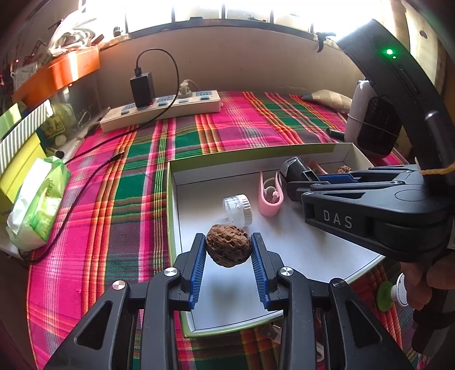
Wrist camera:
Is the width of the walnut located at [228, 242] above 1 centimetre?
yep
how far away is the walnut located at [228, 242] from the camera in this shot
around 10.3 centimetres
